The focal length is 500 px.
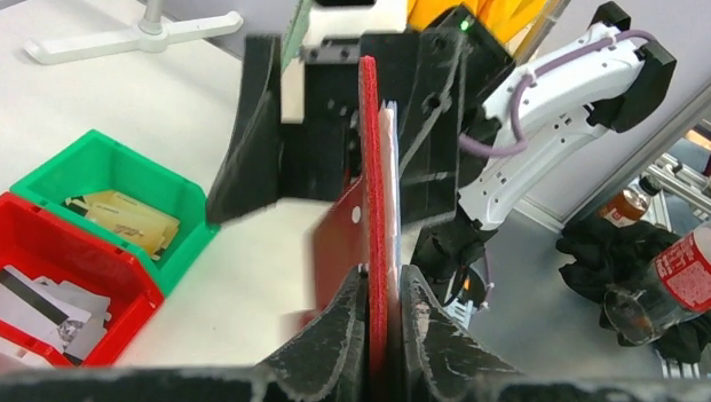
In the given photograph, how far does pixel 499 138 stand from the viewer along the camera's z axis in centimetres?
42.8

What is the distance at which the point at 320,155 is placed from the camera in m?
0.30

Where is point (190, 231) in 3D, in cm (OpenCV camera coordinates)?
(-20.1, 3.8, 62.4)

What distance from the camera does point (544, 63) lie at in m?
0.45

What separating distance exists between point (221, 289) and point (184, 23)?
0.51 metres

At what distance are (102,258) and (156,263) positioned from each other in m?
0.08

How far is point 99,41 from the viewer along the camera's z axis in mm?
775

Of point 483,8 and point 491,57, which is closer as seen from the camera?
point 491,57

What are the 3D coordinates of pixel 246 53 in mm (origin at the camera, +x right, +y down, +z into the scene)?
(-63, -86, 295)

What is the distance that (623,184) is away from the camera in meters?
0.88

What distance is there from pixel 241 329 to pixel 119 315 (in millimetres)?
128

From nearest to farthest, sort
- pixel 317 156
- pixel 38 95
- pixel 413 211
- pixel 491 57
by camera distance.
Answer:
pixel 413 211 → pixel 317 156 → pixel 491 57 → pixel 38 95

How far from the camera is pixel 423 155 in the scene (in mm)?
259

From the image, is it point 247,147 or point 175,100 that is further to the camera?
point 175,100

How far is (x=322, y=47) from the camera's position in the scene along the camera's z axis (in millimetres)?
300

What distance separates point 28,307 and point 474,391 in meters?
0.58

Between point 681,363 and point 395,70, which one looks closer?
point 395,70

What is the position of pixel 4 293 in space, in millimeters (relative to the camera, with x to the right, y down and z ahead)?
(-342, 91, 504)

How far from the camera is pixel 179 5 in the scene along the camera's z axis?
98.5 centimetres

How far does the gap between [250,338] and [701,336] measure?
2.652 ft

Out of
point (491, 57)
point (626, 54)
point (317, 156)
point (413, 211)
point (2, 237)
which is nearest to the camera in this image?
point (413, 211)

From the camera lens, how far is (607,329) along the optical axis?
0.82 metres

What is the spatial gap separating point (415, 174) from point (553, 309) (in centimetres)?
66.2
